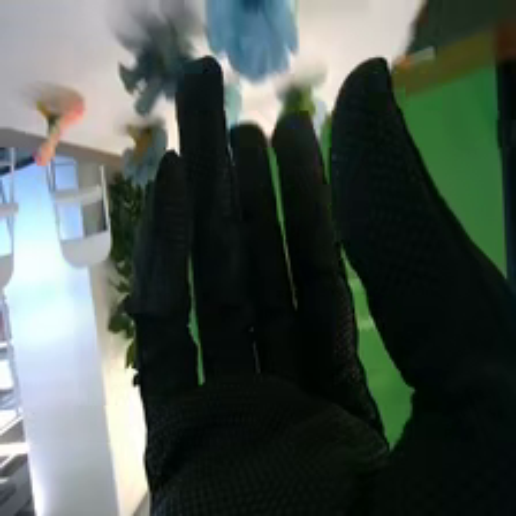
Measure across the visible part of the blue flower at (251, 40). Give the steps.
Real span: about 4.2 cm
Edge pixels: (210, 40), (296, 40)
Span in the image = 296 - 210 = 86 px
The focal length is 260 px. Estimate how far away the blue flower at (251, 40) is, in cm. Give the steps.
Depth = focal length * real span / span in the image = 260 * 4.2 / 86 = 12.7 cm
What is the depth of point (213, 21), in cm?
11.8
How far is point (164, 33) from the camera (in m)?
0.144
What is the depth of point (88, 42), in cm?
14.0
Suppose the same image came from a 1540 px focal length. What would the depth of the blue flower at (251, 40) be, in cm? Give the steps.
Depth = focal length * real span / span in the image = 1540 * 4.2 / 86 = 75.2 cm
